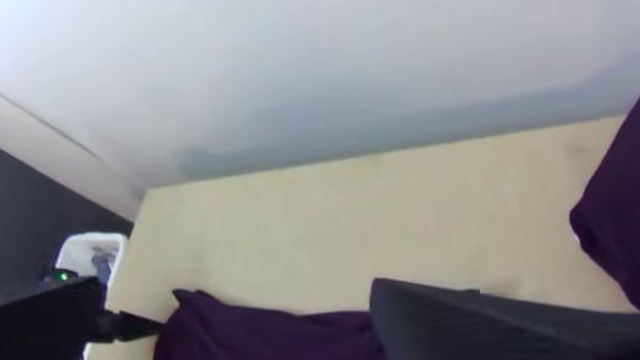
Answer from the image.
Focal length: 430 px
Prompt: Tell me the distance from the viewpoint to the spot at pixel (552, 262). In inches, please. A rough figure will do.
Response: It's about 17 inches away.

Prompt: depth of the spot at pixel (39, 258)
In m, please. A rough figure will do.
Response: The depth is 1.53 meters.

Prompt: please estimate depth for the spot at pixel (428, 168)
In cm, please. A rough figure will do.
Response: The camera is 58 centimeters from the spot at pixel (428, 168).

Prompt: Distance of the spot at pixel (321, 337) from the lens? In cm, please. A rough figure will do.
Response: 52 centimeters from the camera.

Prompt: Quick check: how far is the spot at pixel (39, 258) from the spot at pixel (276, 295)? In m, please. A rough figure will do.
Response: I'd say 1.44 meters.

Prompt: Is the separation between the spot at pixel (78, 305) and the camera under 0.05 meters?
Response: no

